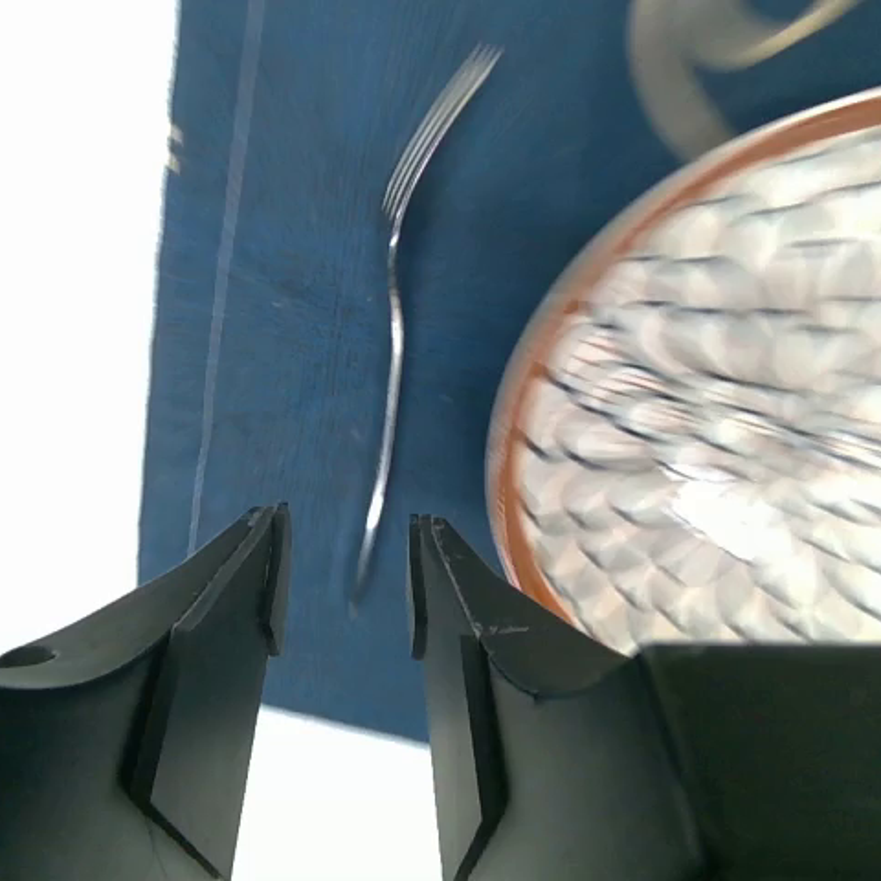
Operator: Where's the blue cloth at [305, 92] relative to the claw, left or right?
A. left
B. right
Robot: A
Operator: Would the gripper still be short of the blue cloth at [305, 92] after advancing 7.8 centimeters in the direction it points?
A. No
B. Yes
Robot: B
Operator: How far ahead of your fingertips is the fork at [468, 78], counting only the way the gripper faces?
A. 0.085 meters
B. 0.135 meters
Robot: B
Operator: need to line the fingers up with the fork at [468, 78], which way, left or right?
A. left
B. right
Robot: B
